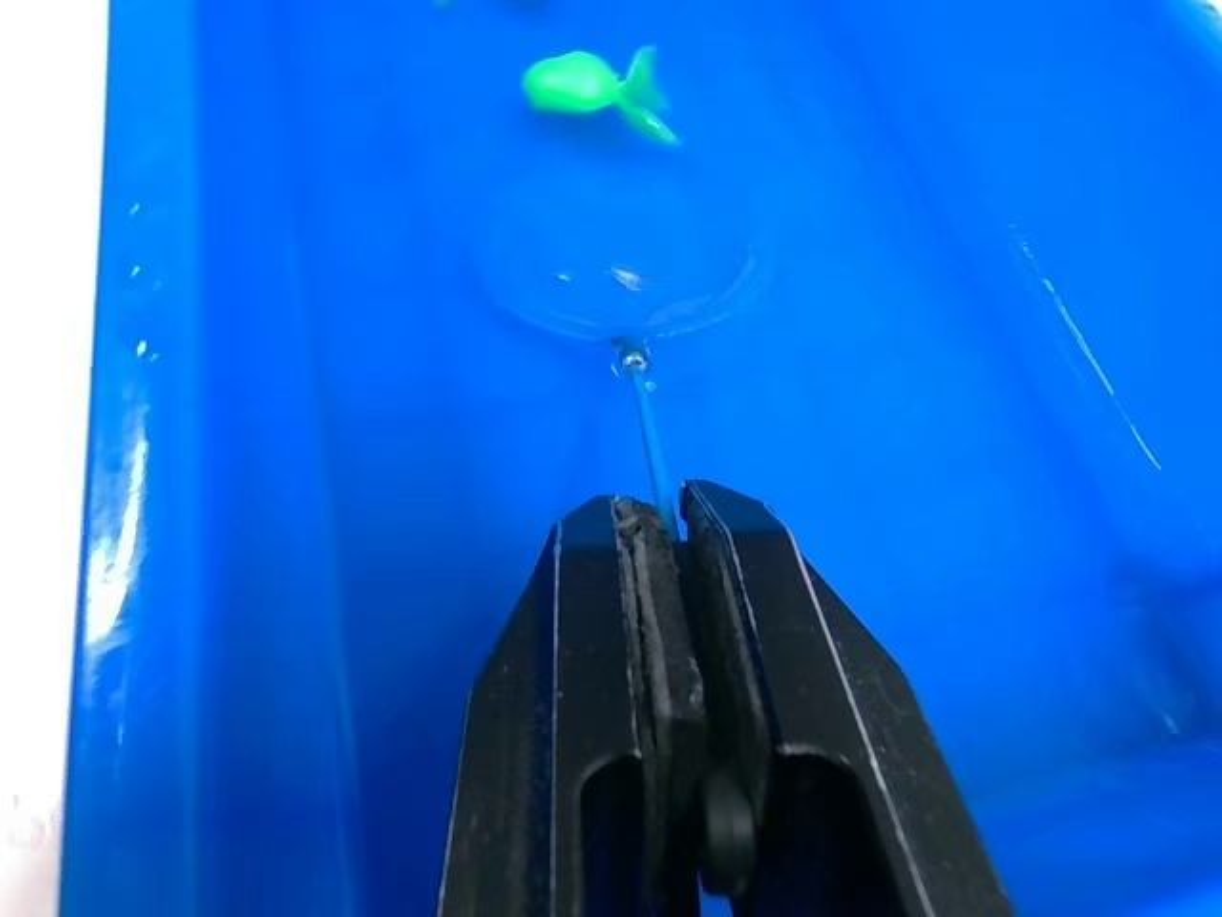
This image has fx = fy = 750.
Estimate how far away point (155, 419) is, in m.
0.081
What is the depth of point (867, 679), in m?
0.062
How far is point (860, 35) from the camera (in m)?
0.202
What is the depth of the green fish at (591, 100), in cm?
18.8
